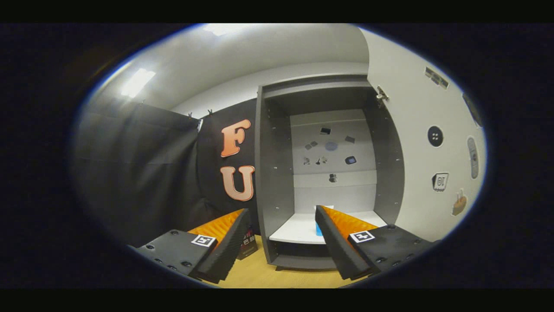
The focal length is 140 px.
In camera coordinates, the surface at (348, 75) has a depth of 385 mm.
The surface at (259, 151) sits 411 mm from the camera.
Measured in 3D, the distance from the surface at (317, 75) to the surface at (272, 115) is 252 mm.
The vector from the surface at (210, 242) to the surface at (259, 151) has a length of 356 mm.
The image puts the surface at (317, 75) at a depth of 414 mm.
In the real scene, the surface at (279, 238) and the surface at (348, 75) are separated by 687 mm, point to point.
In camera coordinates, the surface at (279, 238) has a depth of 379 mm.
